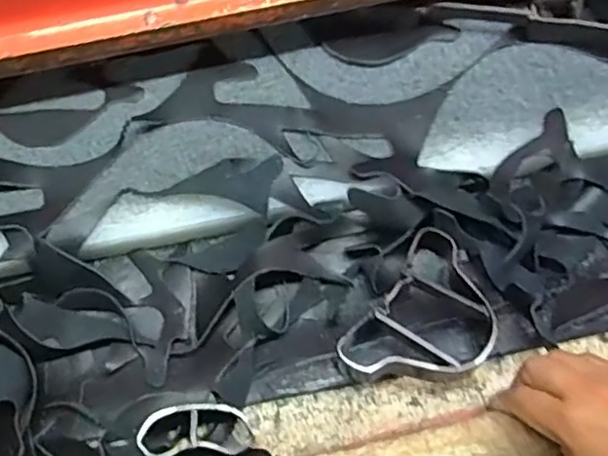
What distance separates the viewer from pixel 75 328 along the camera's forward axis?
496 mm

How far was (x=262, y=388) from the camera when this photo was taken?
1.559ft

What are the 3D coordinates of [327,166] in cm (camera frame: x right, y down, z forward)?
(1.9, -5.1, 52.3)

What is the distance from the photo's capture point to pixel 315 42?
56.4 cm

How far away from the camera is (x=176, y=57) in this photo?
55.3 centimetres

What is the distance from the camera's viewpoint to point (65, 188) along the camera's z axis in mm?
509

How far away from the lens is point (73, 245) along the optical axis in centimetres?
49.3

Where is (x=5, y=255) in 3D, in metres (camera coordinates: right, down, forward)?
(-0.236, 0.022, 0.490)

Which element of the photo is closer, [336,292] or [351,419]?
[351,419]

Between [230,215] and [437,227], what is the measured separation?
16.5cm

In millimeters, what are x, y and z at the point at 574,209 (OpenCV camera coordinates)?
(224, -15, 538)

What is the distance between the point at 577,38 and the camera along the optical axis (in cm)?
55.1

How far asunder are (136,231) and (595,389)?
34.6 centimetres

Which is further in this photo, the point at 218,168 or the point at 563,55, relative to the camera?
the point at 563,55

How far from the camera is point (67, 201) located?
1.662ft

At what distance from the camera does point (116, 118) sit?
20.87 inches

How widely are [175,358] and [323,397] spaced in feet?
0.39

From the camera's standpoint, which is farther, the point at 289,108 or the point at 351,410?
the point at 289,108

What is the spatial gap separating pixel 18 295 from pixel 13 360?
6.0 centimetres

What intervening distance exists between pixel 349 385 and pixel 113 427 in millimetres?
178

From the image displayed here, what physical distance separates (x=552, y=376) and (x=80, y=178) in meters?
0.38
